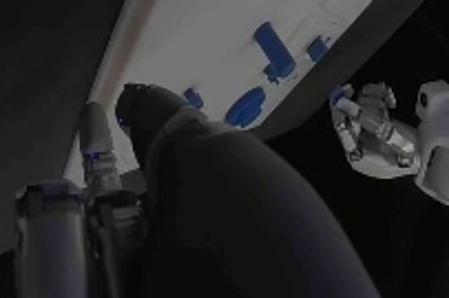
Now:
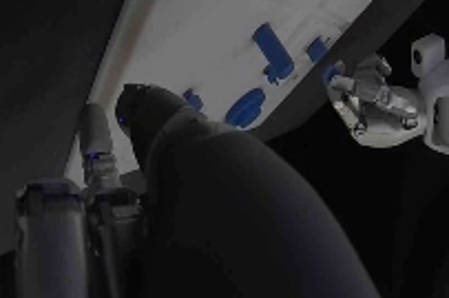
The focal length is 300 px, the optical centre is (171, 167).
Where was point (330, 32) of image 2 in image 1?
[331, 31]
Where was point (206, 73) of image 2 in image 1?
[207, 72]
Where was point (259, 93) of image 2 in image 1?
[260, 93]
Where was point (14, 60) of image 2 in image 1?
[14, 60]
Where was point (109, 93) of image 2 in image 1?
[109, 93]
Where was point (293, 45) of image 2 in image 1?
[293, 44]
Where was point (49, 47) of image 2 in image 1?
[49, 46]
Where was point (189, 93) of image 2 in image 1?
[189, 92]
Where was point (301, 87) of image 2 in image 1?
[302, 86]
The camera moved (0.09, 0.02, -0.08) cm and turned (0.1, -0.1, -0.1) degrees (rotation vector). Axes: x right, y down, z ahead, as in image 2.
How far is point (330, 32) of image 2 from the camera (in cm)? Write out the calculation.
Same point in image 1: (331, 31)
Lens distortion: too large to triangulate
Depth ≈ 33.3 cm
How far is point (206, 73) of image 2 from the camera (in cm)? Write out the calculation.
Same point in image 1: (207, 72)
Lens distortion: too large to triangulate
Depth ≈ 22.6 cm
